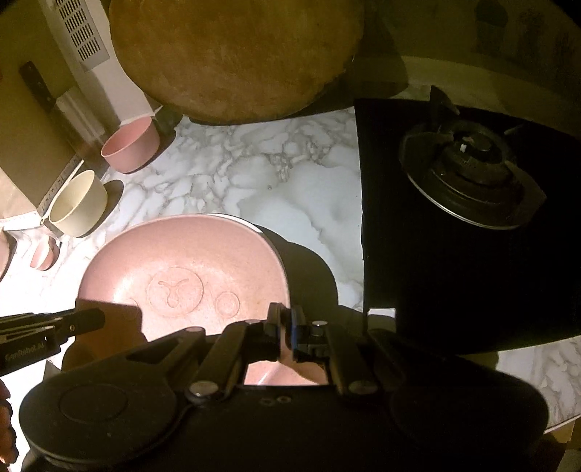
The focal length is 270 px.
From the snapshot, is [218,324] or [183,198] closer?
[218,324]

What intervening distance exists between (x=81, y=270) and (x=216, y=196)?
24.0cm

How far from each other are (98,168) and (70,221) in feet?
0.583

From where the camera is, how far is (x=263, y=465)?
35 millimetres

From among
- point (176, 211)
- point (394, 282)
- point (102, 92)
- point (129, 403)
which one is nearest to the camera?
point (129, 403)

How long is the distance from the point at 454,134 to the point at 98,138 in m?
0.621

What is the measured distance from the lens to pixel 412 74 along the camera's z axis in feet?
1.352

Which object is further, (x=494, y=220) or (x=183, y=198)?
(x=183, y=198)

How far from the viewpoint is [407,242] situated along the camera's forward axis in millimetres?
245

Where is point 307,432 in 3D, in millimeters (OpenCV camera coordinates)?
(4, 36, 44)

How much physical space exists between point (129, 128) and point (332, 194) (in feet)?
1.384

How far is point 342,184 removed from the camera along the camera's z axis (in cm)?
31.1

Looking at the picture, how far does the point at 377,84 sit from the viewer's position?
43.5cm

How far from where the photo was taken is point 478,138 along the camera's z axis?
25.1cm

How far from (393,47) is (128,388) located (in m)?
0.576

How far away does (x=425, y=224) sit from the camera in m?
0.251

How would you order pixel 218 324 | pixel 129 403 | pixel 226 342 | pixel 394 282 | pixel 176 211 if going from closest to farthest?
pixel 129 403
pixel 226 342
pixel 218 324
pixel 394 282
pixel 176 211

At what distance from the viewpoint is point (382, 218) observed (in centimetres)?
26.7

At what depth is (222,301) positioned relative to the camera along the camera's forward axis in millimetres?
188

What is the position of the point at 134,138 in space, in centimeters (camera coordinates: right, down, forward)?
(-29.8, -21.4, 44.9)

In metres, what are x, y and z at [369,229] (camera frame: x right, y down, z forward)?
(0.084, -0.017, 0.263)

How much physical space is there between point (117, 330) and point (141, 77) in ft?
1.318

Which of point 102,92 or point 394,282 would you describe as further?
point 102,92
